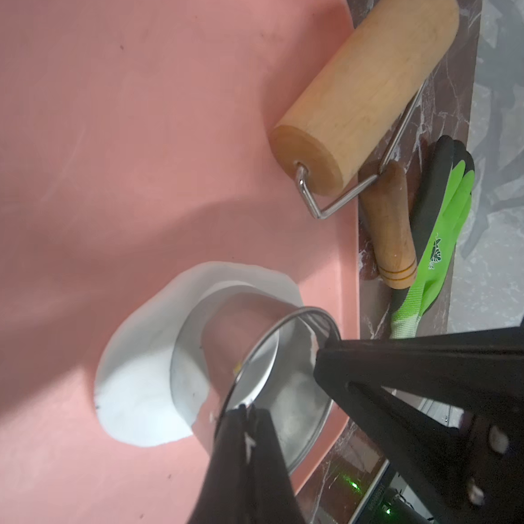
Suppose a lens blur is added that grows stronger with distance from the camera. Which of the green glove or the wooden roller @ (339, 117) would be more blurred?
the green glove

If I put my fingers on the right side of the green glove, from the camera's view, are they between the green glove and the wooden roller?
no

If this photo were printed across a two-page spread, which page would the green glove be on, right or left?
right

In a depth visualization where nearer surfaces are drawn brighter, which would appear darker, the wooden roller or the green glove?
the green glove

